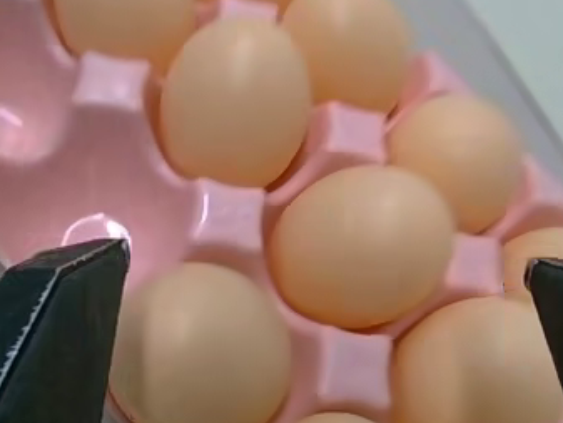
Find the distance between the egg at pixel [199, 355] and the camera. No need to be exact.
The egg at pixel [199, 355] sits about 13 cm away.

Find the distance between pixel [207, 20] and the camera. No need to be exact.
Pixel [207, 20] sits about 19 cm away.

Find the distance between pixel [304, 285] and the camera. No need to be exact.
Pixel [304, 285] sits about 15 cm away.

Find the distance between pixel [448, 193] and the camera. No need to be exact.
Pixel [448, 193] sits about 17 cm away.

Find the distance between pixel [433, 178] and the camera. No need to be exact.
Pixel [433, 178] sits about 17 cm away.

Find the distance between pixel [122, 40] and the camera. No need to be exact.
Pixel [122, 40] sits about 17 cm away.

